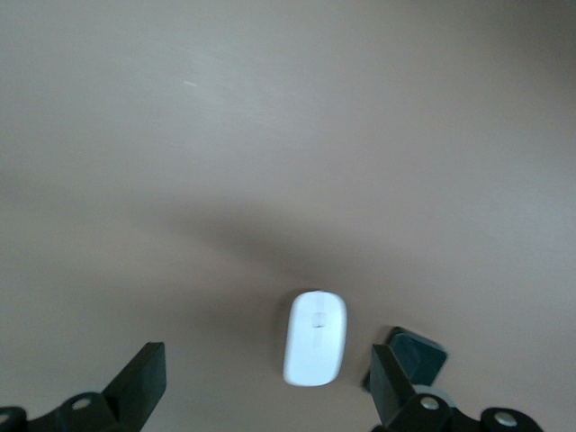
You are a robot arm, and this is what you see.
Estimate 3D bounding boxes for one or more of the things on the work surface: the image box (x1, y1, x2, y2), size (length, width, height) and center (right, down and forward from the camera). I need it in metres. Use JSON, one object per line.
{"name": "white computer mouse", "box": [284, 291, 346, 386], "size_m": [0.110, 0.063, 0.016], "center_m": [0.030, 0.135, 0.383]}

